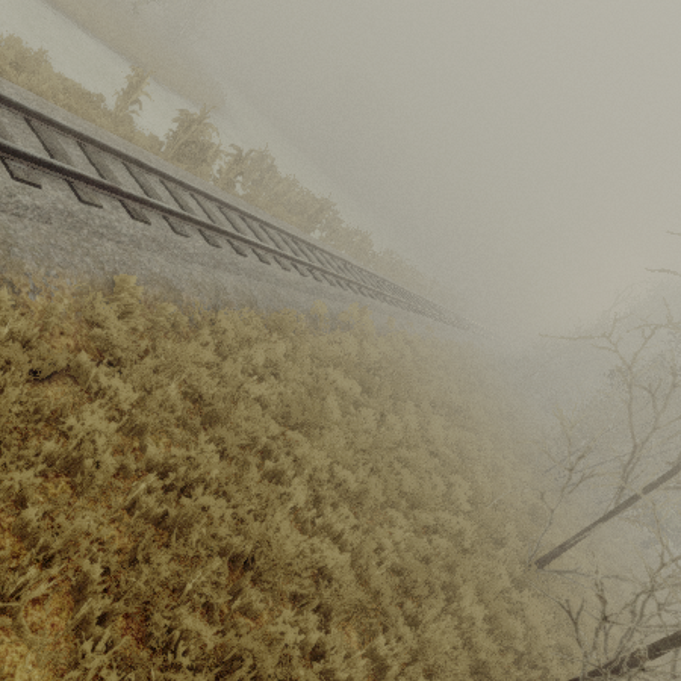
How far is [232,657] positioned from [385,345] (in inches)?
445

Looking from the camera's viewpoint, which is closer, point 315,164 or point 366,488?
point 366,488

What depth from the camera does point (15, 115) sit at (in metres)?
7.23

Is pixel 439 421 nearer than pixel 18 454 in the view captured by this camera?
No

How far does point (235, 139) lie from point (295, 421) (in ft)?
81.0

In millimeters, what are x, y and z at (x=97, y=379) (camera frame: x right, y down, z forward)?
(-2731, 432, 5202)

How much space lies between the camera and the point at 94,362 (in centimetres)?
523

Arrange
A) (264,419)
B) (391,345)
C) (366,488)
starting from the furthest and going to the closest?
(391,345)
(366,488)
(264,419)

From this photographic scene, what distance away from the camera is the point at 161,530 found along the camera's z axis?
456cm

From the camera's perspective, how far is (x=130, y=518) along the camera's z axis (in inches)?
178

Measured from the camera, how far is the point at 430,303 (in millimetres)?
32984

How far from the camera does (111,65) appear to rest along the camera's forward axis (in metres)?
18.4

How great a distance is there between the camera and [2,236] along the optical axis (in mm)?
5170

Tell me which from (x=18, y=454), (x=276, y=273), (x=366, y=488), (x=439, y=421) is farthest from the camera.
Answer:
(x=439, y=421)

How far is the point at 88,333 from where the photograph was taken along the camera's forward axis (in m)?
5.80

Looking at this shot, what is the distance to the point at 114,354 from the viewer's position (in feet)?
19.0

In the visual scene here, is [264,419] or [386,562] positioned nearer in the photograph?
[386,562]

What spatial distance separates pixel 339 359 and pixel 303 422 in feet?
12.1

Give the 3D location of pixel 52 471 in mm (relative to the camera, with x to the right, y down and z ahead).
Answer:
(-2674, 1211, 4241)

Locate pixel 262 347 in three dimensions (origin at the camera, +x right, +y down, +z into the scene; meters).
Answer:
(-1.44, 0.13, 8.67)

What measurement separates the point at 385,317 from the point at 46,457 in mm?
15436

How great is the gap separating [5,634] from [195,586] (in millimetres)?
1525
